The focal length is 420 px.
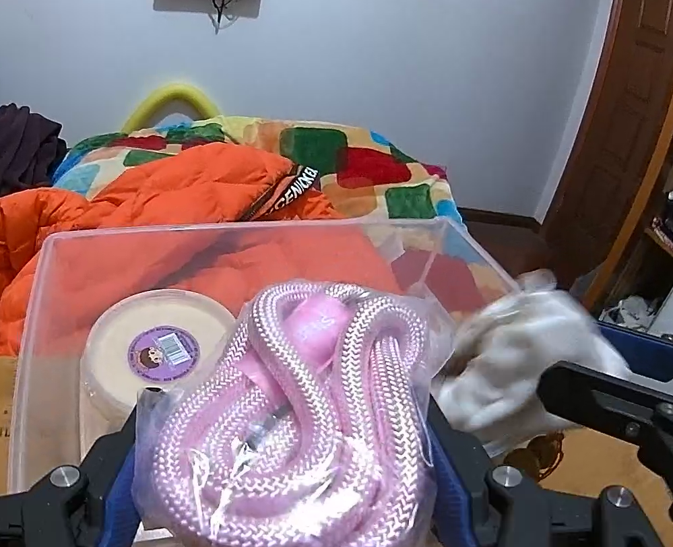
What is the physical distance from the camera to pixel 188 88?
1472 mm

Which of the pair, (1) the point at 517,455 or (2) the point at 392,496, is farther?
(1) the point at 517,455

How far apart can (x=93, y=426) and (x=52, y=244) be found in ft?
0.31

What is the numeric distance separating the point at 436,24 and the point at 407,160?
1177 mm

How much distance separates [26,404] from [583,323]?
0.670ft

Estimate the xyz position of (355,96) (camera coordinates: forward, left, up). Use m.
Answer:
(1.738, -0.099, 0.790)

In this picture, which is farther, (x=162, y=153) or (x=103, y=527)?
(x=162, y=153)

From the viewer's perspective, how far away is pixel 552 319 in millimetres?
137

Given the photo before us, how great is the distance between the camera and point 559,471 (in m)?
0.23

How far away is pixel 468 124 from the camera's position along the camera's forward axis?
197.8 cm

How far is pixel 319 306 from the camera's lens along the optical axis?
0.13 meters

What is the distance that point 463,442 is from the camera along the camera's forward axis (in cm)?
8.9

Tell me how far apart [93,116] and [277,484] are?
1.78 metres

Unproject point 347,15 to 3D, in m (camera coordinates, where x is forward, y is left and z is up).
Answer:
(1.496, -0.074, 1.078)

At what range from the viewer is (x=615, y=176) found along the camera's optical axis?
5.938 ft

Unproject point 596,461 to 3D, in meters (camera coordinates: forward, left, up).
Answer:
(0.241, -0.199, -0.135)

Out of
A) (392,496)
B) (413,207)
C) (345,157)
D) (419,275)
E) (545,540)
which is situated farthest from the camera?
(345,157)

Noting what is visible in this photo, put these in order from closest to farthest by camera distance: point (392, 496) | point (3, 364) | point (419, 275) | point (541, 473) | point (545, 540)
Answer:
point (545, 540), point (392, 496), point (541, 473), point (3, 364), point (419, 275)

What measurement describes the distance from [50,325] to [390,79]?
185.8 centimetres

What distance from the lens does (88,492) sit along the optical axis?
6.2 centimetres

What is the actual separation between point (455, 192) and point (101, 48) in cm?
189.2

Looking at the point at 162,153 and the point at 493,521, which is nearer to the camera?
the point at 493,521

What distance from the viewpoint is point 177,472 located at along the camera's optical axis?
77mm
